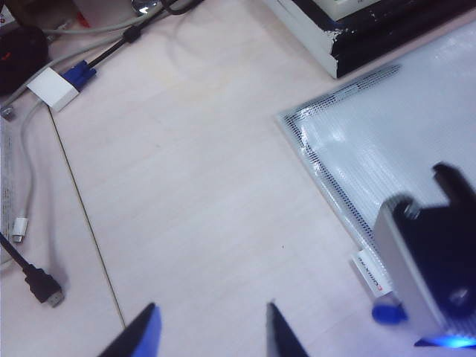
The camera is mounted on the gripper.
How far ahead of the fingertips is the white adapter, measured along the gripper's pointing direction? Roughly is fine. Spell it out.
thirty-seven centimetres
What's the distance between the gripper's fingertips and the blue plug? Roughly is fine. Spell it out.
forty-four centimetres
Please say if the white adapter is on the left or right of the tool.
left
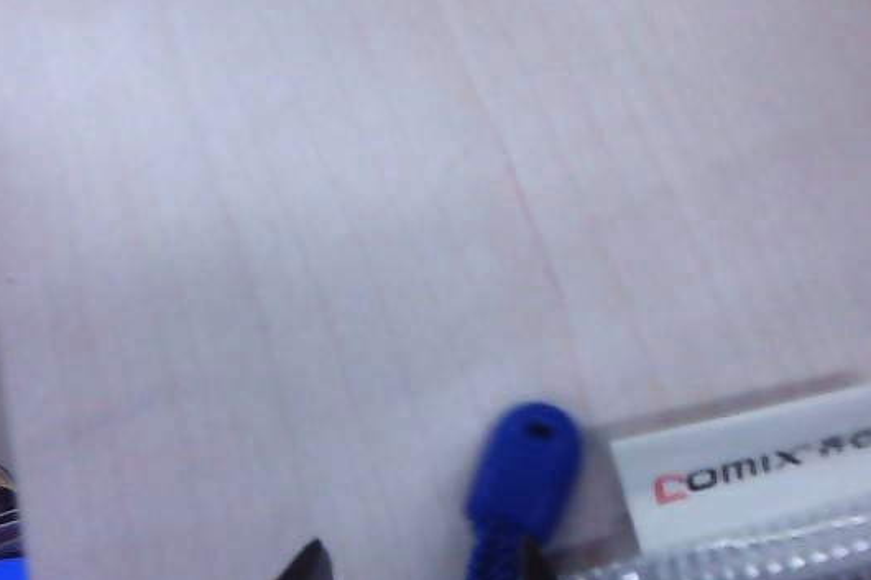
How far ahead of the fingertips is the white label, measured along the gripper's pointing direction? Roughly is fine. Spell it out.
two centimetres
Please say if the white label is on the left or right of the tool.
right
